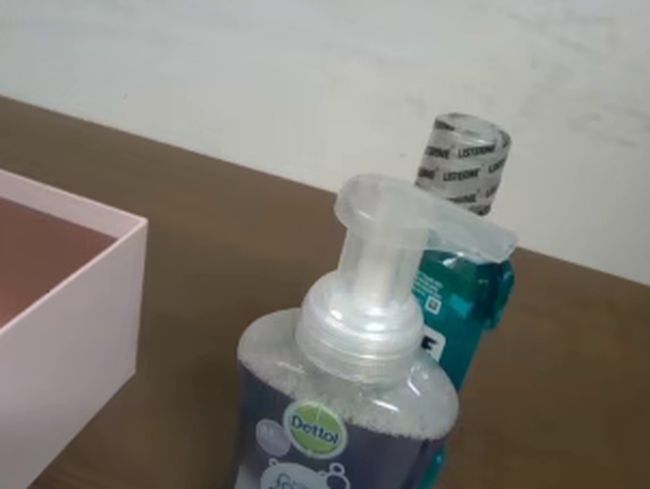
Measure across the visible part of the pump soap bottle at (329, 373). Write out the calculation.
True size ≈ 8.0 cm
Edges: (242, 340), (453, 421)
Apparent size = √((453 − 242)² + (421 − 340)²) = 226 px
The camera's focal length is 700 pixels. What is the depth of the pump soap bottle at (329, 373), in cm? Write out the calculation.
Distance from the camera = focal length × true size / apparent size = 700 × 8.0 / 226 = 24.8 cm
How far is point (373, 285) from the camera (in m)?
0.231
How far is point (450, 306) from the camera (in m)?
0.282
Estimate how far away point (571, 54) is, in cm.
55.3
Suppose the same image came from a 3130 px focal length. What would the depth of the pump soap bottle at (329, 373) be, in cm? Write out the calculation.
Distance from the camera = focal length × true size / apparent size = 3130 × 8.0 / 226 = 110.8 cm
